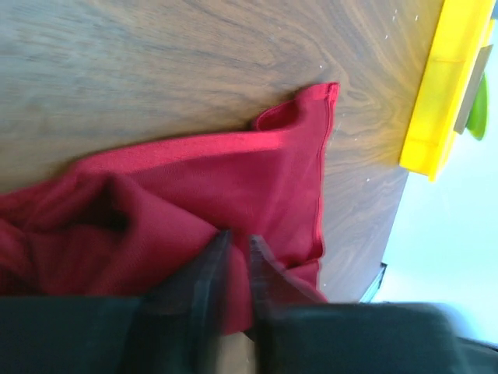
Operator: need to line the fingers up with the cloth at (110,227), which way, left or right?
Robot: left
